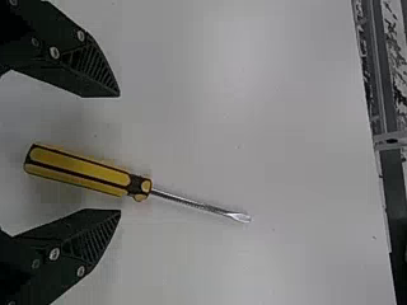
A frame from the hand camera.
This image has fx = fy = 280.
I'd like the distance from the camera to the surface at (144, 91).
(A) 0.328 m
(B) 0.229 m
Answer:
B
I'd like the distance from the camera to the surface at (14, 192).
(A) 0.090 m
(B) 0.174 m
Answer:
B
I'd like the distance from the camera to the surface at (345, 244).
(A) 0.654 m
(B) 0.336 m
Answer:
B
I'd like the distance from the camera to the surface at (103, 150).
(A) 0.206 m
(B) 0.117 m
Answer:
A
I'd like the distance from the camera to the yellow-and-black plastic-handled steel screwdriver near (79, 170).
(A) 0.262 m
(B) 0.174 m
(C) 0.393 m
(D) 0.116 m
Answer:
B
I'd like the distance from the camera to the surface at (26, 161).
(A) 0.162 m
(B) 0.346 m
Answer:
A
